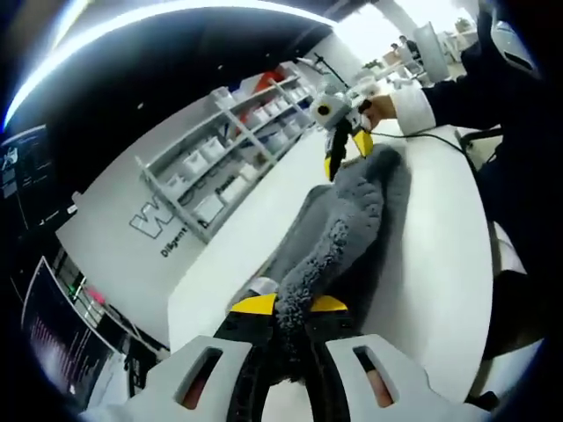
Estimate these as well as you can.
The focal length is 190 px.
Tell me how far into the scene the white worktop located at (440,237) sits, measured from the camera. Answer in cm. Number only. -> 14
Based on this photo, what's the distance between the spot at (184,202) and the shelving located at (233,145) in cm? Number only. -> 111
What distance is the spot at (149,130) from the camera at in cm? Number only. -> 231
